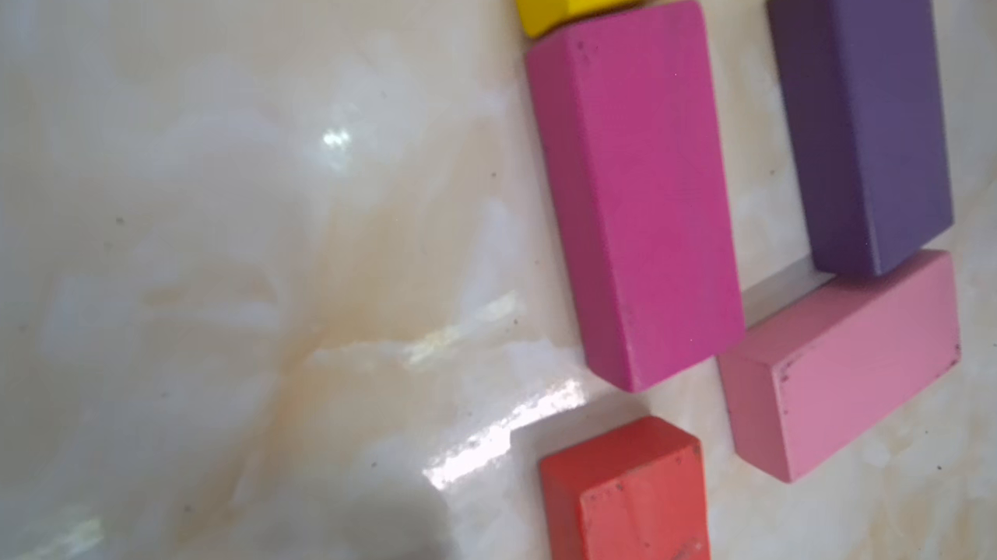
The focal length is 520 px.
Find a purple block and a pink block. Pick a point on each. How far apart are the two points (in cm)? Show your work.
Purple block: pixel (853, 23), depth: about 10.1 cm
Pink block: pixel (827, 367), depth: about 11.2 cm
Gap across the image: about 6.4 cm
Depth gap = 11.2 - 10.1 = 1.1 cm
Distance = sqrt(gap across the image^2 + depth gap^2) = sqrt(6.4^2 + 1.1^2) = 6.5 cm
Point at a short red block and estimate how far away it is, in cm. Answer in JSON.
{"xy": [625, 487], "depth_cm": 9.7}
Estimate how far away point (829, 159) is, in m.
0.113
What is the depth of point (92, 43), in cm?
7.1
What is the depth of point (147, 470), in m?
0.081
